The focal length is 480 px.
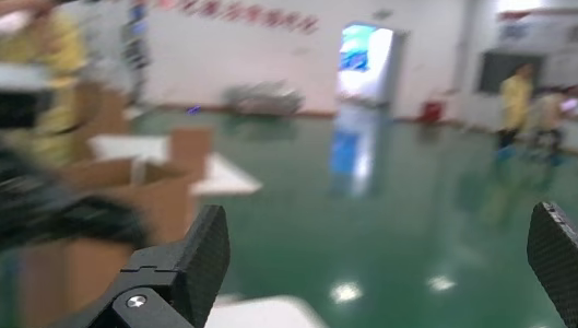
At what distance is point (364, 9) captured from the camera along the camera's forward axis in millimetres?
5778

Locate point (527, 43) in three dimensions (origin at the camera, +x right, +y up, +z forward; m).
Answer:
(3.009, 1.536, 5.754)

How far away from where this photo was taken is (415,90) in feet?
20.50

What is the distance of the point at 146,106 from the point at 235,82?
959 millimetres

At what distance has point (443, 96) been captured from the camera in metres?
6.43

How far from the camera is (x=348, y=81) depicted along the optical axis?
19.399ft

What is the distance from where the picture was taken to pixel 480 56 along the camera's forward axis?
6215 mm

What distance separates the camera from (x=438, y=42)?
622.2cm

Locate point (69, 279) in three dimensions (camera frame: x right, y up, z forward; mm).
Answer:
(-552, -296, 1276)

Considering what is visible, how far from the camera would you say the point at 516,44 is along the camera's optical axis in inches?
231.04

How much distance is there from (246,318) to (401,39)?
568.2cm

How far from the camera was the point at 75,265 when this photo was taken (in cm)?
127.5

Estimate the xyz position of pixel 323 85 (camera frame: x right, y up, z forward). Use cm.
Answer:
(43.9, 93.7, 580.1)

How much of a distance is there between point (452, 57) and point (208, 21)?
3262mm

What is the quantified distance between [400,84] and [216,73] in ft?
7.78

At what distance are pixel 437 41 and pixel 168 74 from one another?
135.13 inches

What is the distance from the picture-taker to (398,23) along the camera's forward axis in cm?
597.3
